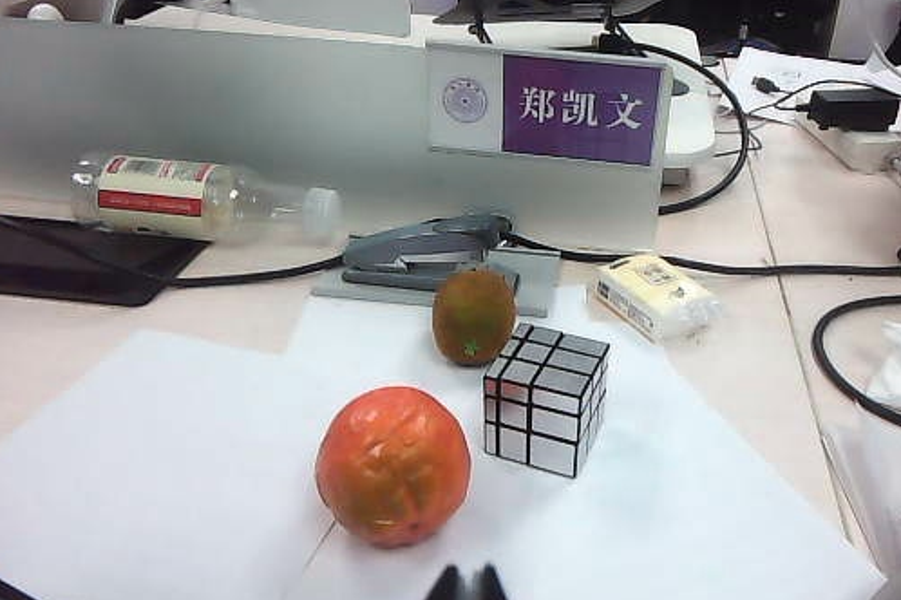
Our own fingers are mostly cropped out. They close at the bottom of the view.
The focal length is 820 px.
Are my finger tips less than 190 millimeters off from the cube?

No

